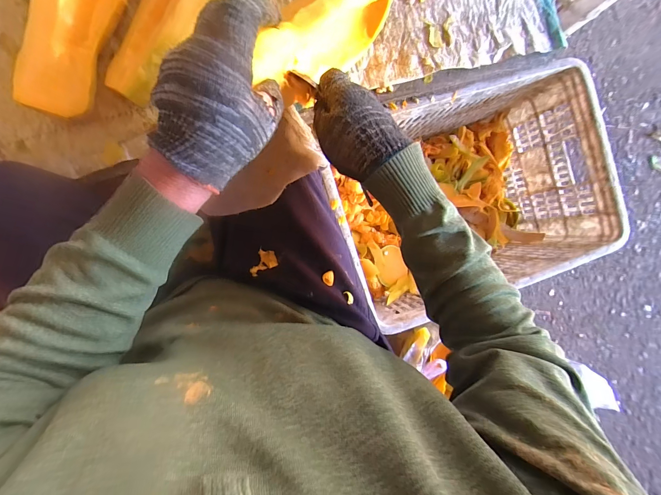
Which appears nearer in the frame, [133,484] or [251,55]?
[133,484]

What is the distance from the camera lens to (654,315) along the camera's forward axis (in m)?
0.903

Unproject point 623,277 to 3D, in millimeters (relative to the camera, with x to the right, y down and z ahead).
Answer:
(837, 86, 888)

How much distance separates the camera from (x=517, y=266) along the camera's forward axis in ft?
1.987

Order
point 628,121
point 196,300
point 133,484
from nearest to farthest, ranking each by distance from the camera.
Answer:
point 133,484 → point 196,300 → point 628,121

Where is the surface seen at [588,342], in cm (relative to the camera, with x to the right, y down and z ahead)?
(75.6, 28.0, 91.1)

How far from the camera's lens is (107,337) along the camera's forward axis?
236 millimetres

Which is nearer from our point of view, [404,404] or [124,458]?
[124,458]

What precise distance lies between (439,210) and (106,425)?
0.273 meters

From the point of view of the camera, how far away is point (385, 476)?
0.167 m

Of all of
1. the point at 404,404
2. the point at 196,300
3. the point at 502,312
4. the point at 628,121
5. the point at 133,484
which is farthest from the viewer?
the point at 628,121

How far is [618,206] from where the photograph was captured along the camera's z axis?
55.0cm

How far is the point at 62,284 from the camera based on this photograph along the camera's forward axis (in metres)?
0.221

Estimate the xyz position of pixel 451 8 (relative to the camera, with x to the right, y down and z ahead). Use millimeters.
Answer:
(191, -379, 491)

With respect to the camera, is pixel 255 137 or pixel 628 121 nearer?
pixel 255 137

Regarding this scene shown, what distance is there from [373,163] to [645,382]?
50.16 inches

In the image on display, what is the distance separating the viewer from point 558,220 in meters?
0.690

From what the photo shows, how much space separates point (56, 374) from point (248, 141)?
0.218 metres

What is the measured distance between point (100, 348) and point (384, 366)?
8.58 inches

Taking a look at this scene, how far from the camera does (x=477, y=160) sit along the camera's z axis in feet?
2.319

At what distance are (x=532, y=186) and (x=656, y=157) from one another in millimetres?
467

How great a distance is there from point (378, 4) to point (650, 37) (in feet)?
3.049

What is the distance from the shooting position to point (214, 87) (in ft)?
0.678
